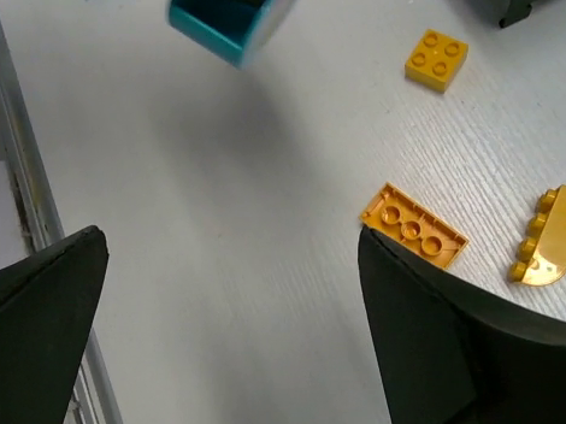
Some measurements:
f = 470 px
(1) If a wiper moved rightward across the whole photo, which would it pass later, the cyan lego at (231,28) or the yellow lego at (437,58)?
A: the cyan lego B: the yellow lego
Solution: B
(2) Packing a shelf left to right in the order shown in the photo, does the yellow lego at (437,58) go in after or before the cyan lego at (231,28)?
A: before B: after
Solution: B
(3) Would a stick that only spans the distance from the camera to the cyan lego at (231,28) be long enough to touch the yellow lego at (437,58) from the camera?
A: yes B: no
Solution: B
